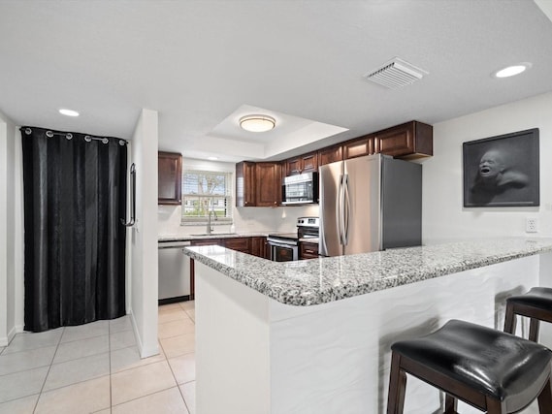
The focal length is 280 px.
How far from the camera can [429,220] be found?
2.98 meters

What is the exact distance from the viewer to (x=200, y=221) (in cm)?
473

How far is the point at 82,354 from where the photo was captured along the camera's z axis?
2.49m

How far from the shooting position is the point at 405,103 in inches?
93.3

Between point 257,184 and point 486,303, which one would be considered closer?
point 486,303

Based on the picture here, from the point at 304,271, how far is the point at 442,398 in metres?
1.12

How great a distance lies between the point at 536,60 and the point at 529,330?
1753 millimetres

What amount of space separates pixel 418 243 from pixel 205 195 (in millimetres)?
3353

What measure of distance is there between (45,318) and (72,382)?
1.33 meters

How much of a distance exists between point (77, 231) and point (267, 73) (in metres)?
2.86

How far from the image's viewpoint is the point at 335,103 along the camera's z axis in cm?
236

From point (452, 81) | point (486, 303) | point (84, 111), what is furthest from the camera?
point (84, 111)

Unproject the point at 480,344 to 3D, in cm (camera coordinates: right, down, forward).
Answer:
(73, 49, 100)

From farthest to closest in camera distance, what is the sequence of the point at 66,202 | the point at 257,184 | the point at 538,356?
the point at 257,184
the point at 66,202
the point at 538,356

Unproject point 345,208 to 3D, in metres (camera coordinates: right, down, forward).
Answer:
(0.75, 0.02, 3.01)

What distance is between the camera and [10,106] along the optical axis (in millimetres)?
2386

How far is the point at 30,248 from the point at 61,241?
27cm

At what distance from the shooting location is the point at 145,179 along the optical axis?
2.48 metres

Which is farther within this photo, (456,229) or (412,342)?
(456,229)

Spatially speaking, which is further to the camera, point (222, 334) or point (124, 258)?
point (124, 258)

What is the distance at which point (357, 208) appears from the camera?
9.52 feet

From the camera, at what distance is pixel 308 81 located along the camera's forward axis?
1.97m

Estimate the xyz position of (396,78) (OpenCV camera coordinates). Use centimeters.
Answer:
(81, -87, 191)
